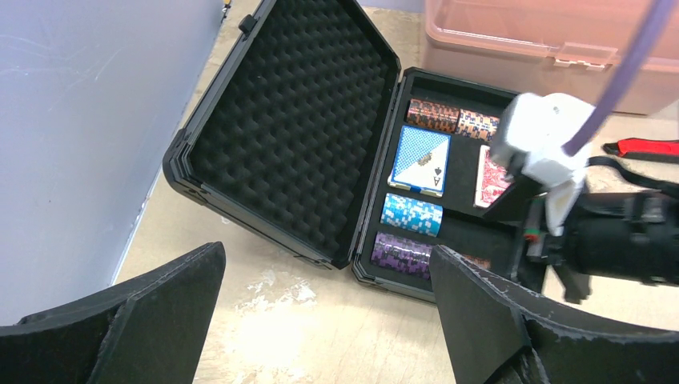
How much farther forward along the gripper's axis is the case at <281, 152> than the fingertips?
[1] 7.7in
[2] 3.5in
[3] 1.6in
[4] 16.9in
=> [1]
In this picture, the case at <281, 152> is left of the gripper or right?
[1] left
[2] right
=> [1]
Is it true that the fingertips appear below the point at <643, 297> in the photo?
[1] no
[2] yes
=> [1]
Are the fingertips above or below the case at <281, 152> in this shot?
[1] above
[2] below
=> [2]
